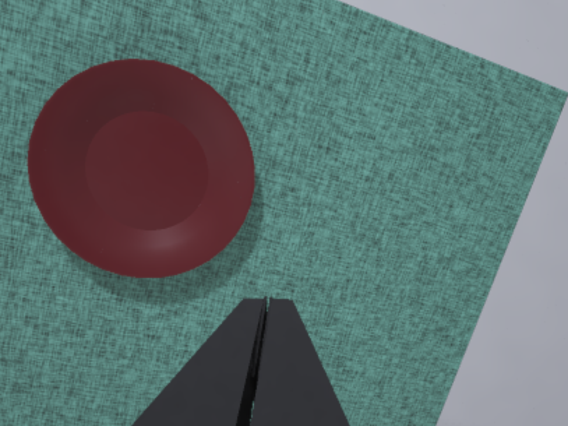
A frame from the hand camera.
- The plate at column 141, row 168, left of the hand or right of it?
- Left
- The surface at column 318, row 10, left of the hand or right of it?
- Right
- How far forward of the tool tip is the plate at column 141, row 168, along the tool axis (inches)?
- 11.4 inches
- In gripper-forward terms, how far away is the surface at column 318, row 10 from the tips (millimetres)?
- 348 millimetres
